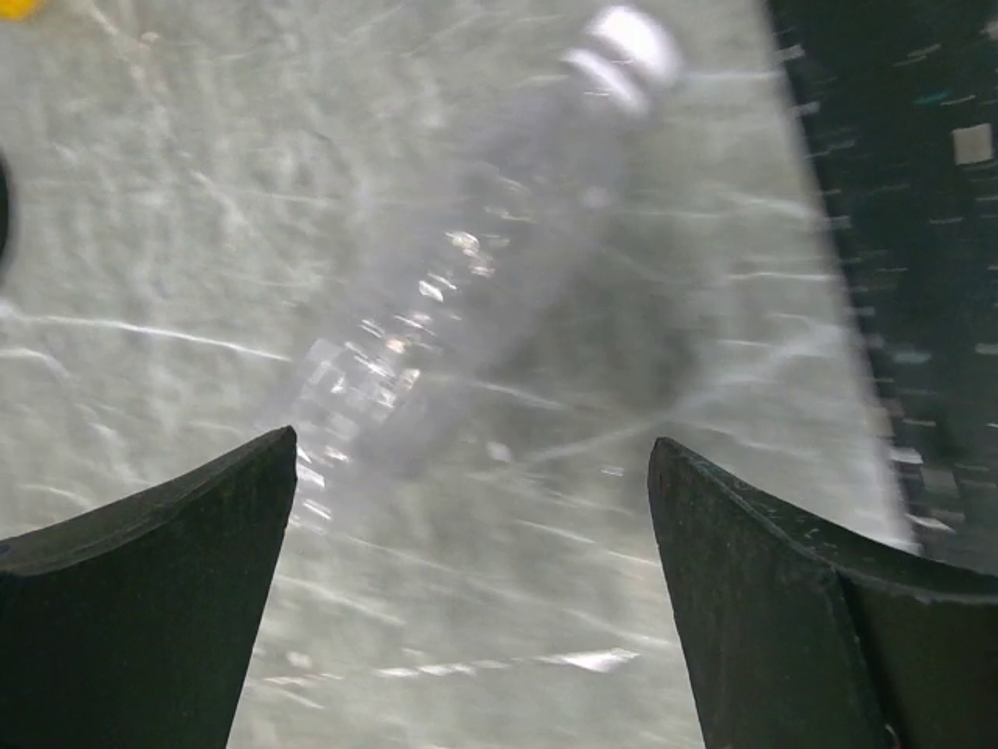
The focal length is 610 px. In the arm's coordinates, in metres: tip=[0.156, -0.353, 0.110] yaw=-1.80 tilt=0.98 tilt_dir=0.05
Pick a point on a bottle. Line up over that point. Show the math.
Bottle: pixel (445, 297)
Where the gripper would land: (577, 434)
Error right in the picture ≈ -0.056 m
Error up in the picture ≈ 0.057 m
Picture right, in the arm's axes = (cos(yaw), sin(yaw)) = (cos(-1.80), sin(-1.80)) = (-0.227, -0.974)
Picture up, in the arm's axes = (-sin(yaw), cos(yaw)) = (0.974, -0.227)
Move = error right × picture right + error up × picture up = -0.056 × (-0.227, -0.974) + 0.057 × (0.974, -0.227) = (0.068, 0.042) m
Target = tip + move = (0.156, -0.353) + (0.068, 0.042) = (0.224, -0.311) m
Length of the move = √(0.068² + 0.042²) = 0.080 m
Lined up to begin with (within 0.02 m)? 0.080 ≥ 0.02, so no
